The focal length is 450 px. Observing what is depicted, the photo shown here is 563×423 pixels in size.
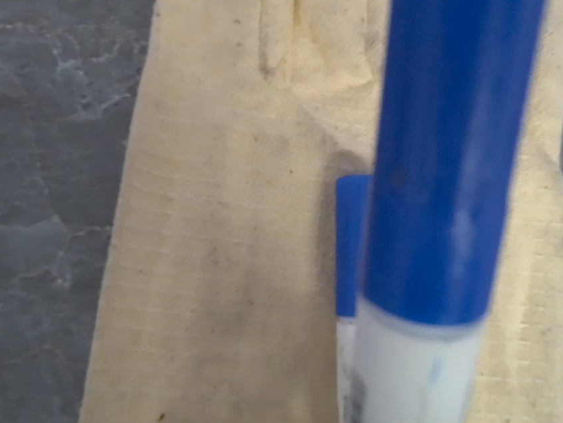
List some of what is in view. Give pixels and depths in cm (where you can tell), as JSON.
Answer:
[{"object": "cream work glove", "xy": [235, 237], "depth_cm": 12.0}, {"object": "capped pen", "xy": [416, 377]}]

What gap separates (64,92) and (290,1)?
0.067m

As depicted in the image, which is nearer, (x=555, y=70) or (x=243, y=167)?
(x=243, y=167)

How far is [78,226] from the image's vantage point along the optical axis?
0.121 meters

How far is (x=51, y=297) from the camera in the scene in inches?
4.64

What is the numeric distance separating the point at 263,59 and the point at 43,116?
0.061 m

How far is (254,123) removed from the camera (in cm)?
12.3

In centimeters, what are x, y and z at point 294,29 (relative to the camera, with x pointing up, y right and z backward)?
(4.9, 0.4, -13.1)

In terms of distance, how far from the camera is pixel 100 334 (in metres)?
0.113

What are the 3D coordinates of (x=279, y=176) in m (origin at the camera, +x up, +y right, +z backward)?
(0.009, 0.000, -0.123)

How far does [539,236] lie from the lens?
132mm

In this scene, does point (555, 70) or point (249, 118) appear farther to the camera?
point (555, 70)

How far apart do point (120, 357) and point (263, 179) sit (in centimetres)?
5.6

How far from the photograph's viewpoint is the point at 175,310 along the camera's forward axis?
0.382 ft

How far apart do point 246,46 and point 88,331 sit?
0.082m

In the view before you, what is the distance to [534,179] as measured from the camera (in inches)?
5.30

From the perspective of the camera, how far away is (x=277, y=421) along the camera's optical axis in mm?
119

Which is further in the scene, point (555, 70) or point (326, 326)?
point (555, 70)
